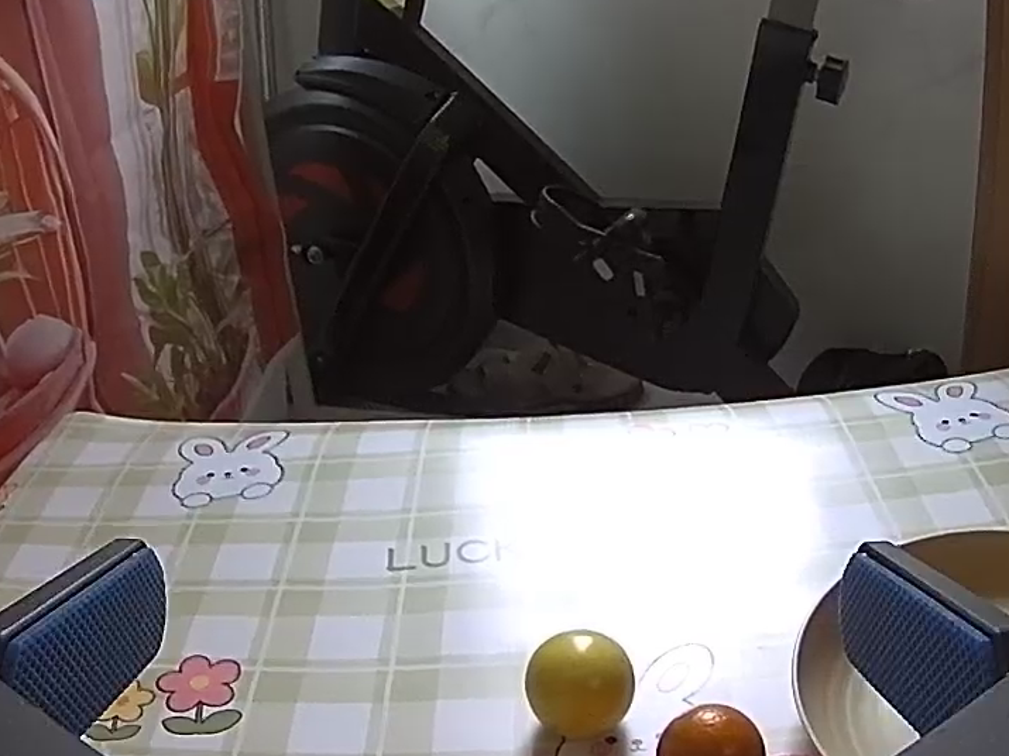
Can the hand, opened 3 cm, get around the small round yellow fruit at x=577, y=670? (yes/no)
no

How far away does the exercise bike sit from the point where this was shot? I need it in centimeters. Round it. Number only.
136

